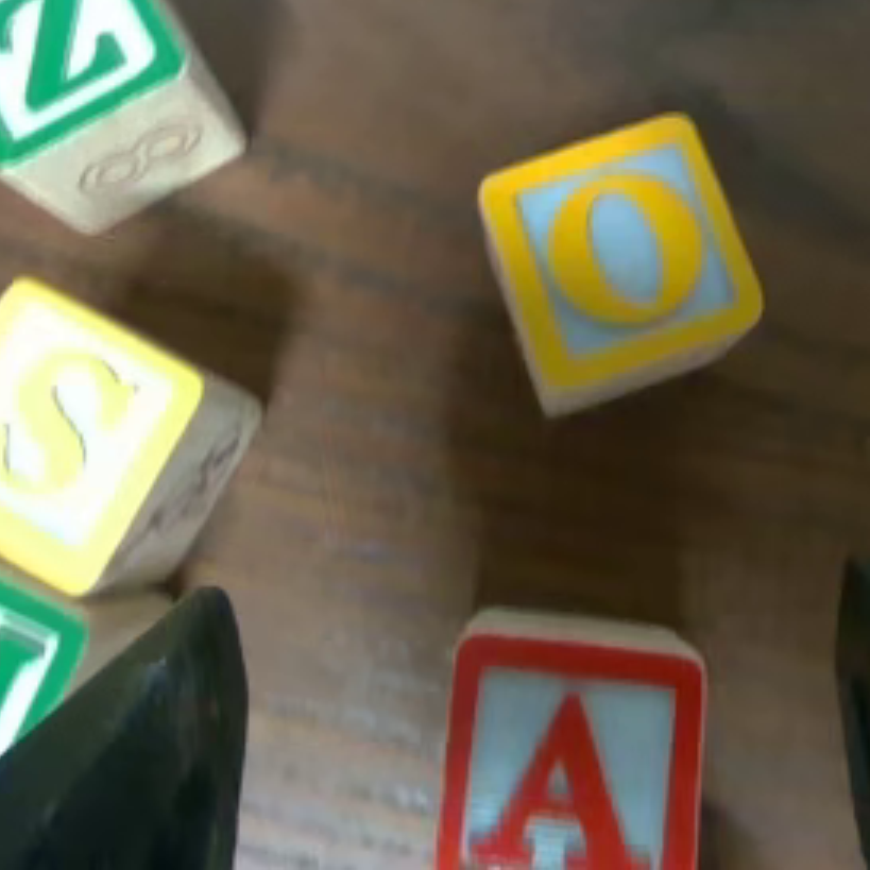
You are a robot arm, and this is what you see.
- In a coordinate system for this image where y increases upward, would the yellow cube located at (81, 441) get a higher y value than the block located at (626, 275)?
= no
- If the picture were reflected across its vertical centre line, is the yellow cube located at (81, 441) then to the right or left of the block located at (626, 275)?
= right
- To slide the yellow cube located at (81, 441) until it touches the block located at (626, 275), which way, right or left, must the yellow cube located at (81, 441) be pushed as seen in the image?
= right
